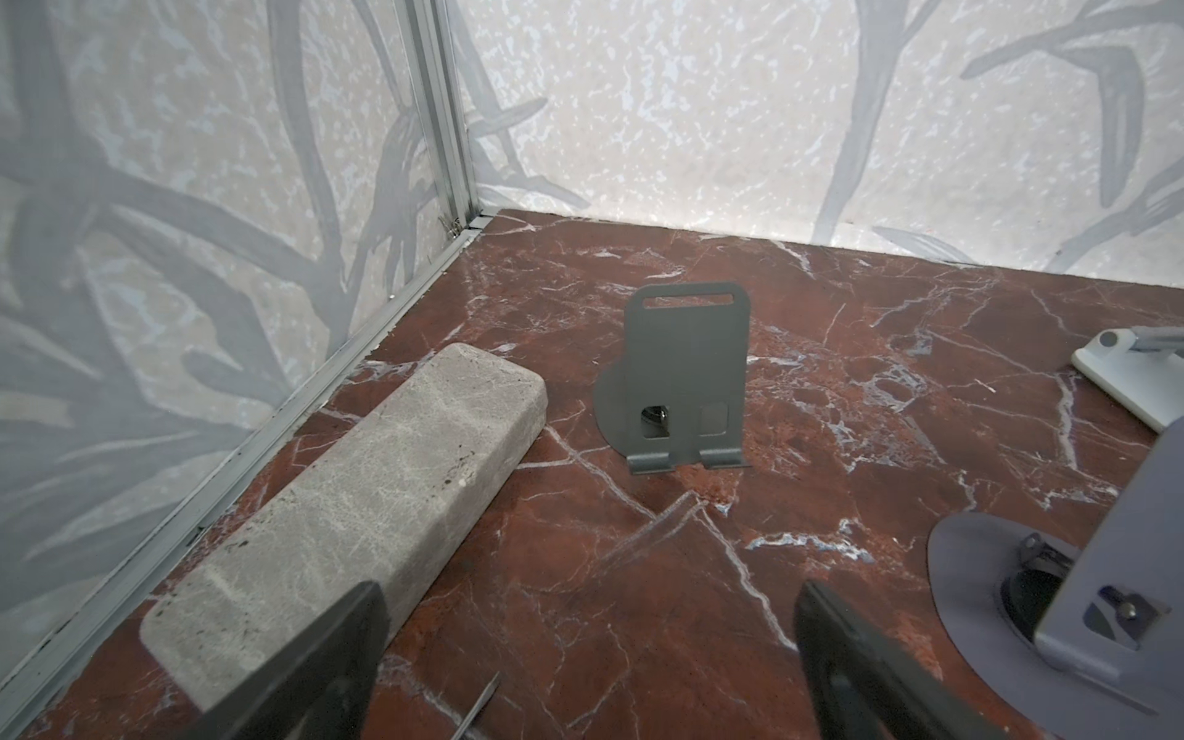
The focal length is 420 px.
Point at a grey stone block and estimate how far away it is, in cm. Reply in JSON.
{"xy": [358, 488], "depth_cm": 17.2}
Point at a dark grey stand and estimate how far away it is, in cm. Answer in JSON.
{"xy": [685, 378], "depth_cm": 19.7}
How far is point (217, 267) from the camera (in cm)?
26.0
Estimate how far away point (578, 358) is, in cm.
28.1
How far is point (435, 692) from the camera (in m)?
0.15
